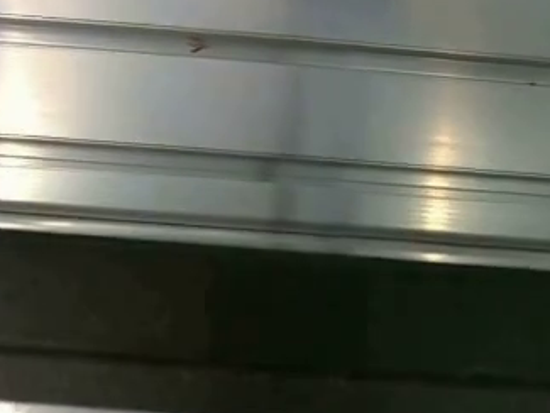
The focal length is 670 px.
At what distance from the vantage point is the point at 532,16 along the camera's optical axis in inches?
9.61

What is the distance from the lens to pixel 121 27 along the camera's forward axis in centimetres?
22.7

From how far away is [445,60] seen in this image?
0.792ft

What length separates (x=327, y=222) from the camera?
235mm

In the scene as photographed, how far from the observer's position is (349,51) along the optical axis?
237mm

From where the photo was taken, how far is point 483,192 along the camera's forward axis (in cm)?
24.2

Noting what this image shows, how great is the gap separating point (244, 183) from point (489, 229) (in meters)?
0.086

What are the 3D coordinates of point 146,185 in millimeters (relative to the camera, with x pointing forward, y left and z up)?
(227, 44, 7)

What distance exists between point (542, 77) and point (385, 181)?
6.6 centimetres

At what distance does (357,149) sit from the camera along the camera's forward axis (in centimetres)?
23.7

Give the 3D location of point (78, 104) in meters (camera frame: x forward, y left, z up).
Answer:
(0.224, 0.067, 0.035)

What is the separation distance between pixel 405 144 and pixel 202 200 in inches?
2.85

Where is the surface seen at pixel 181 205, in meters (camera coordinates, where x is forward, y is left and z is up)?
(0.228, 0.032, 0.000)

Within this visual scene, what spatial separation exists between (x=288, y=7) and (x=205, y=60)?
1.30 inches

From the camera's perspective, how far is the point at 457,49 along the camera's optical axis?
24.0 centimetres

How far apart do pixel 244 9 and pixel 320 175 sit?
0.062 m

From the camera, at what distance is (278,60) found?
0.235 metres
